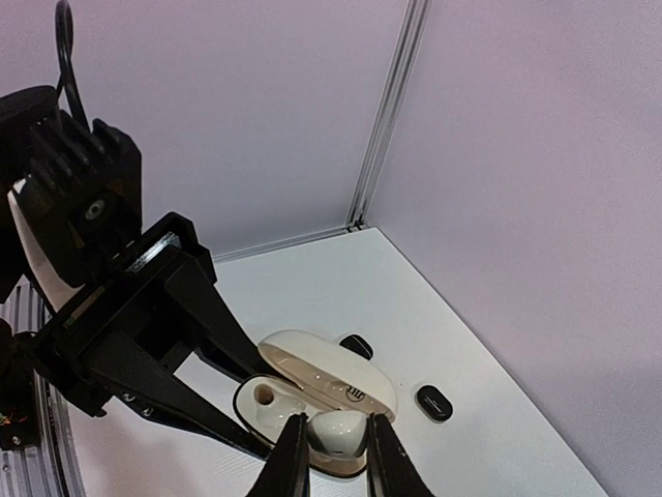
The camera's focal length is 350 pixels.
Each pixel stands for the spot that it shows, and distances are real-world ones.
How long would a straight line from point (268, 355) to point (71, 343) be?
3.1 in
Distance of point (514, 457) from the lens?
17.7 in
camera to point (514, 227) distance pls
20.9 in
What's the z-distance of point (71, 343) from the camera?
4.3 in
